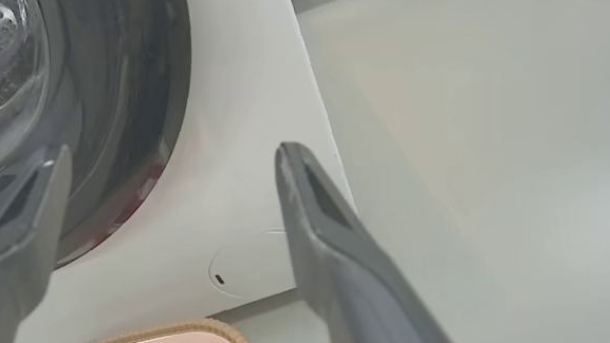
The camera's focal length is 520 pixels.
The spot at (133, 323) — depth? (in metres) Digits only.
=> 0.566
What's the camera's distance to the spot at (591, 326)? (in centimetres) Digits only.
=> 55.5
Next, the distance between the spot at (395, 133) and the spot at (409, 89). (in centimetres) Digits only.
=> 10.6
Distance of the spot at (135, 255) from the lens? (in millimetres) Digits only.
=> 504
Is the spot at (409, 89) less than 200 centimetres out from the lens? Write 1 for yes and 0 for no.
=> 1
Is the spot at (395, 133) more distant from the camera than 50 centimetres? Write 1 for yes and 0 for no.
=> 1
